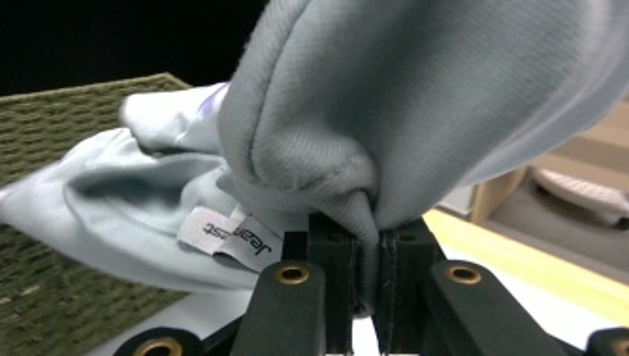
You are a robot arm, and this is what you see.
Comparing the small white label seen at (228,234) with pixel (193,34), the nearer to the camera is the small white label seen at (228,234).
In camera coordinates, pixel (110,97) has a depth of 18.6 in.
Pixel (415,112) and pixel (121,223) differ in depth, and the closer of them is pixel (415,112).
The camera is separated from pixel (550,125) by 3.1 in.
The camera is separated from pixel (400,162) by 3.2 in.
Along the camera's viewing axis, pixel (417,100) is 3.0 in out.
